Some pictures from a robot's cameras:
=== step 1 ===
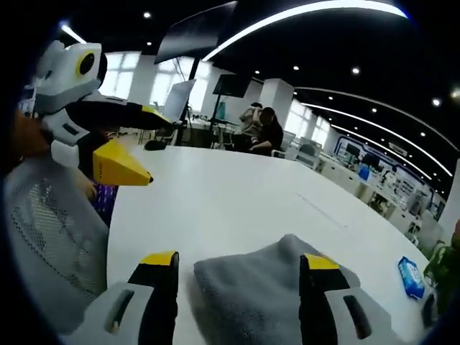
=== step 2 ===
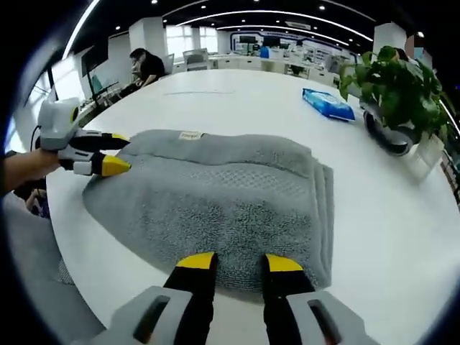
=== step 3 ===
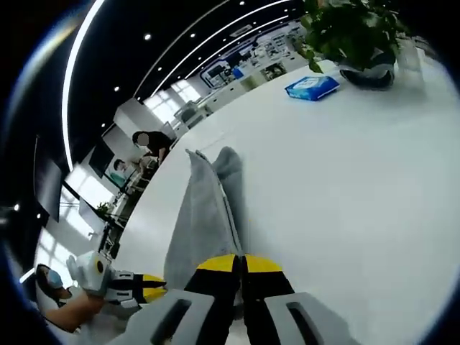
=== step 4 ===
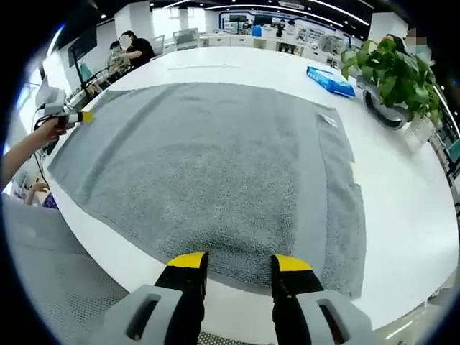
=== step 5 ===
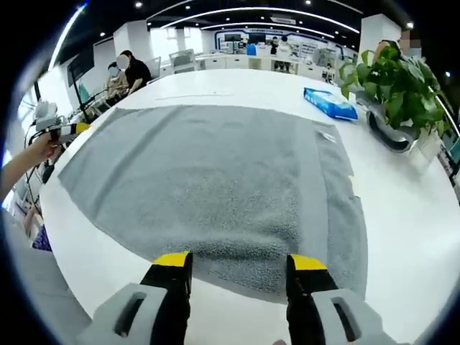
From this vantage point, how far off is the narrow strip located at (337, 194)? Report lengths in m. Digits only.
0.17
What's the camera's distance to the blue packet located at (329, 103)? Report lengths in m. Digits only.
0.30
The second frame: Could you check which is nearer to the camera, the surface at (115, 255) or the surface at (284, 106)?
surface at (115, 255)
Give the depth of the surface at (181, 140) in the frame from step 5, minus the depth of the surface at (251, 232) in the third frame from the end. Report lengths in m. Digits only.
0.04
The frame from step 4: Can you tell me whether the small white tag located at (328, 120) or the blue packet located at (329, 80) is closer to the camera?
small white tag
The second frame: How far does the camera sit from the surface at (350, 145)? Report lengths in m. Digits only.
0.24
